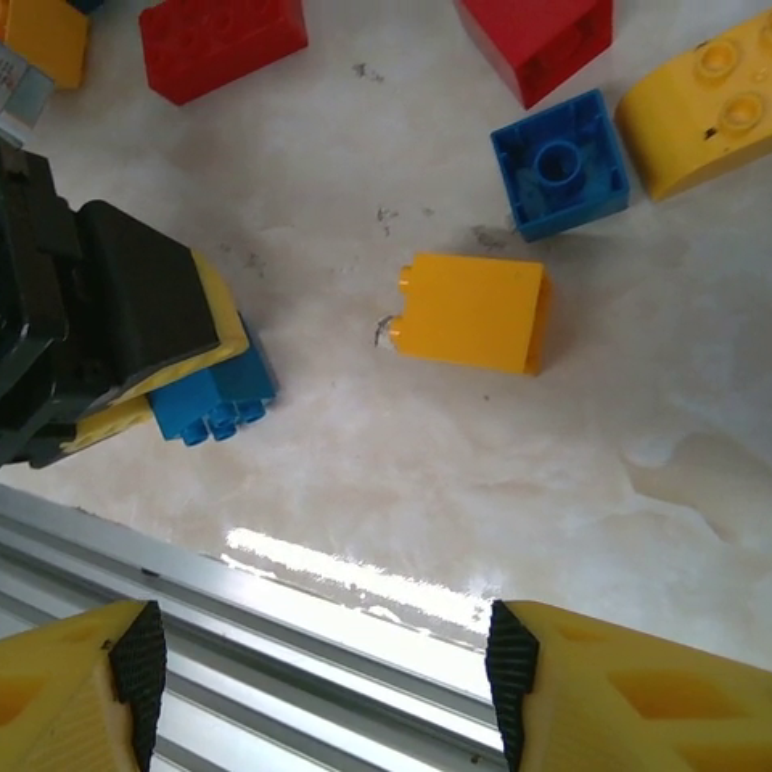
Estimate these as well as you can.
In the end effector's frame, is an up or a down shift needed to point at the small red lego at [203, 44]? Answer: Up
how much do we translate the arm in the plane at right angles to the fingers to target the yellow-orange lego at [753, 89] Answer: Right by 113 mm; up by 73 mm
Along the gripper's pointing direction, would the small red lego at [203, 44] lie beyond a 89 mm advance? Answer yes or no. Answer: Yes
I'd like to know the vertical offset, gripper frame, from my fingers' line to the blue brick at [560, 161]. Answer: Up by 53 mm
